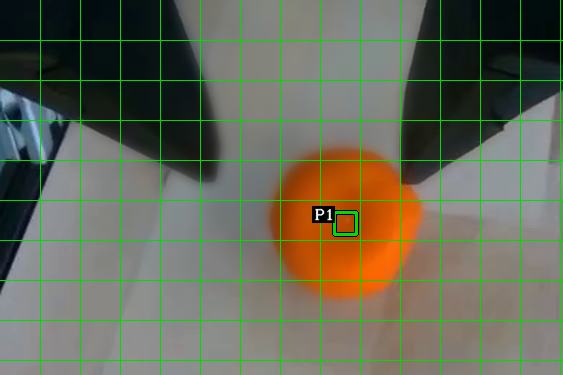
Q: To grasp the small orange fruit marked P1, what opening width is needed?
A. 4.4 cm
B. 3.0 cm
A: A.
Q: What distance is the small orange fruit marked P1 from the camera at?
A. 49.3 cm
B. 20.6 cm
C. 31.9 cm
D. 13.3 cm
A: D.
